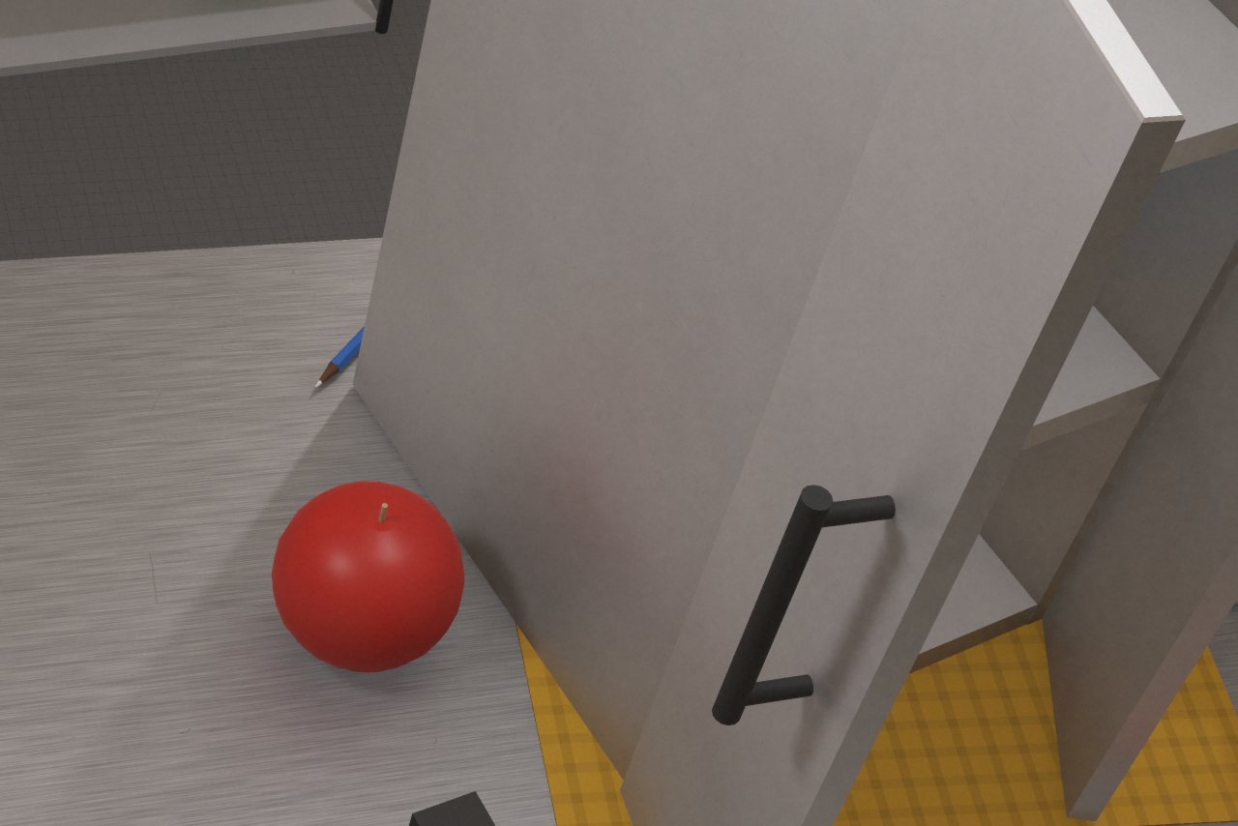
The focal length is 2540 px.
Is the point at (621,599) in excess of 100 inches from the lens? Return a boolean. False
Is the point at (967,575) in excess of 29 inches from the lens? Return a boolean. True
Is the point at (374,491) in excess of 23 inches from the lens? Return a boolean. True
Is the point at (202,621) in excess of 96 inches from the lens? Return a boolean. False
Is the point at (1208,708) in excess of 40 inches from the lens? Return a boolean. True
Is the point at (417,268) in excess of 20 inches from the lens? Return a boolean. True
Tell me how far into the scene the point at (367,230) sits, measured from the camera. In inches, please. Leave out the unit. 98.1
